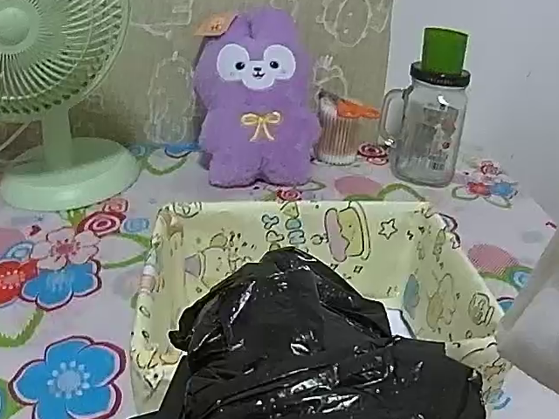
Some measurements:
(1) After a left-right flip of the image, is the purple plush toy located at column 254, row 70 to the right or left of the green desk fan located at column 21, row 3?
Solution: left
(2) After a pan to centre the green desk fan located at column 21, row 3 that goes twice as far as needed, on which side of centre does the green desk fan located at column 21, row 3 end up, left or right?
Solution: right
